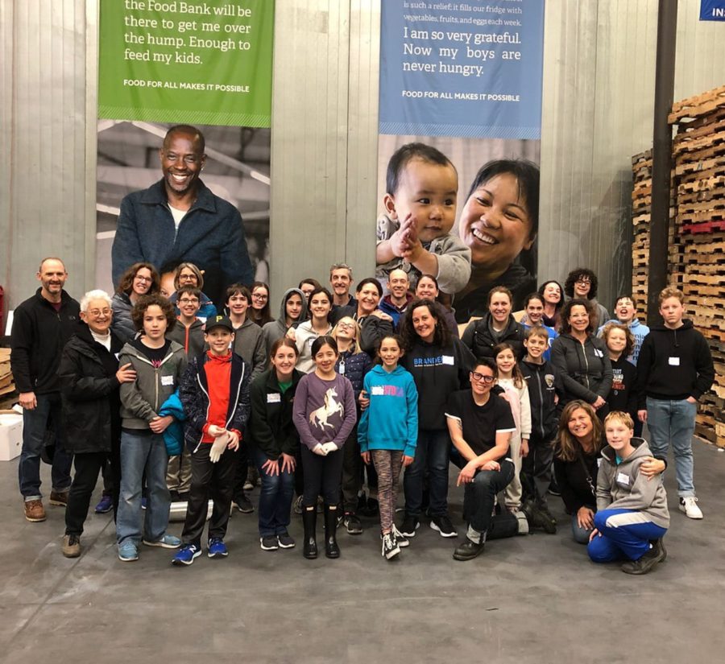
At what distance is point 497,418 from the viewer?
190 inches

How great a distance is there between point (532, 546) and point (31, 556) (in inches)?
130

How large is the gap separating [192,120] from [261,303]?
4.27 m

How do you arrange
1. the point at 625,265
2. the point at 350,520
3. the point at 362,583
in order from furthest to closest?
the point at 625,265 → the point at 350,520 → the point at 362,583

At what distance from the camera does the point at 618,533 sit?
4.38 meters

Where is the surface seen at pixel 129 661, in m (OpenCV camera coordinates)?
(-1.08, 1.53, 3.29)

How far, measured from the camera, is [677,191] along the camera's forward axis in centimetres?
922

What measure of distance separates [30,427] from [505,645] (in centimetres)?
373

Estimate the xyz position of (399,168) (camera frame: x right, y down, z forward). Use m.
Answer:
(0.52, -2.26, 9.85)

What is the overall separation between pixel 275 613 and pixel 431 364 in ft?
6.64

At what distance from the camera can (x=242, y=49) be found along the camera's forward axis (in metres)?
9.60

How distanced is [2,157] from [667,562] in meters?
9.11

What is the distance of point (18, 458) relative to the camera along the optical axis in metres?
7.18

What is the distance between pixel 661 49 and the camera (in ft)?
26.3

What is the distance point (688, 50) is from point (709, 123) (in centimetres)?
231

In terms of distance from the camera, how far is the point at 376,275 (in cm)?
999

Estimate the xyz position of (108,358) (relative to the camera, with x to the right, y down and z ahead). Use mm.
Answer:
(-1631, 171, 4574)

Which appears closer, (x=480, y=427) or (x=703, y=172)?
(x=480, y=427)

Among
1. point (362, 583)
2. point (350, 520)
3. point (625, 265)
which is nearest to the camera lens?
point (362, 583)

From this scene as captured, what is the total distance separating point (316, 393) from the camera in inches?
182

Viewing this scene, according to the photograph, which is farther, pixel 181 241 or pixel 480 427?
pixel 181 241

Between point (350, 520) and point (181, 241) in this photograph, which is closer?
point (350, 520)

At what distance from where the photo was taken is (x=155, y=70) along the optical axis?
9422 millimetres
